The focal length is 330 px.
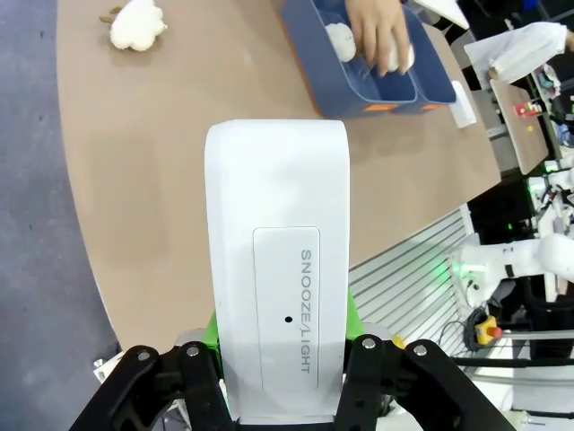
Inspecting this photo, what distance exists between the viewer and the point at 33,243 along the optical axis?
1013 millimetres

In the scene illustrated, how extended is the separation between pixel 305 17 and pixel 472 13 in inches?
155.15

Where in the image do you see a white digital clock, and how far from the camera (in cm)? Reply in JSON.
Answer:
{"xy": [277, 224], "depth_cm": 10.0}

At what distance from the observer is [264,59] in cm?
50.0

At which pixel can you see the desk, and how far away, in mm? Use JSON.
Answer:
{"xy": [170, 189], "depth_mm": 391}

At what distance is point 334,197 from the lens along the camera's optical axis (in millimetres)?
100

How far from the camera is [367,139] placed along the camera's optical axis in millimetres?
597

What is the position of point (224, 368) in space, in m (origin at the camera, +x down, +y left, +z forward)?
(0.054, 0.023, 0.110)

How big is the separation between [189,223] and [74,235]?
1.023m

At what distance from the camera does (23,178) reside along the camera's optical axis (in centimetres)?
101.7

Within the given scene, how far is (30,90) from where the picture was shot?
3.449 feet

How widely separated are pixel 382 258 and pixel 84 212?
0.644 meters

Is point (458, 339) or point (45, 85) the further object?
point (45, 85)

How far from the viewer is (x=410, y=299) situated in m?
0.802

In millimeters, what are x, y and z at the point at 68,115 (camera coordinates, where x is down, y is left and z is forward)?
(-131, 272, 329)

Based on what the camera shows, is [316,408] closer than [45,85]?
Yes

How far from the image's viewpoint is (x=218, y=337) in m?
0.114

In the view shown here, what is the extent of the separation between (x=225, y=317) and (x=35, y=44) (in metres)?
1.771

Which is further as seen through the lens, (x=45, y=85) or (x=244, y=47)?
(x=45, y=85)
